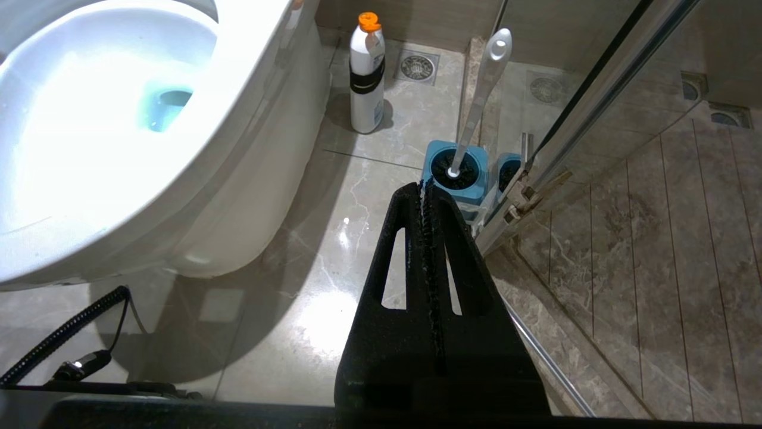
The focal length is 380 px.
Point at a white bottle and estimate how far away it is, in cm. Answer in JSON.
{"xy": [366, 45], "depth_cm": 64.3}
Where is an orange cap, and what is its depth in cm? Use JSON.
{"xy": [369, 18], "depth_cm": 61.0}
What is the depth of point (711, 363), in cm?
66.7
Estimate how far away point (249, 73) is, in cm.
38.8
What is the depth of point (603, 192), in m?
0.813
